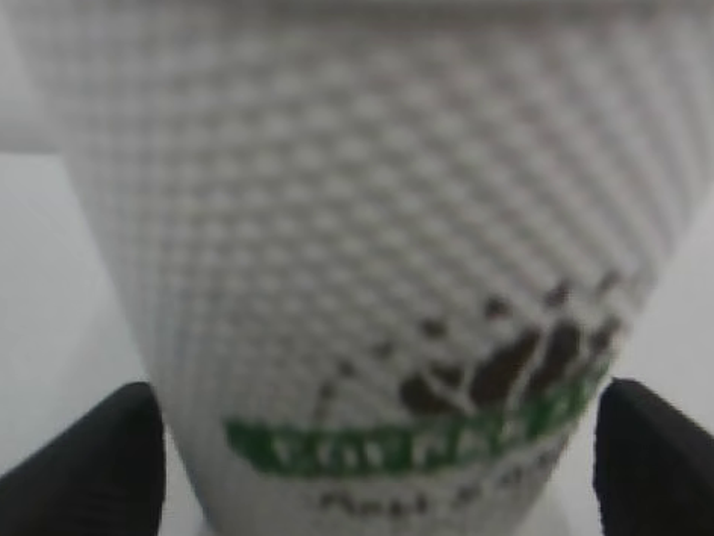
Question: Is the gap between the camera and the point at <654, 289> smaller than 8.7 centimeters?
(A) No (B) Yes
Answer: (A) No

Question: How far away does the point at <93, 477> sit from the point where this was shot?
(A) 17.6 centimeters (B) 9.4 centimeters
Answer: (B) 9.4 centimeters

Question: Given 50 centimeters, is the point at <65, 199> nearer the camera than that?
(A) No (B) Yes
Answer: (B) Yes

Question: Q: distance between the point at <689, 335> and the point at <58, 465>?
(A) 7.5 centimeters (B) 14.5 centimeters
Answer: (B) 14.5 centimeters

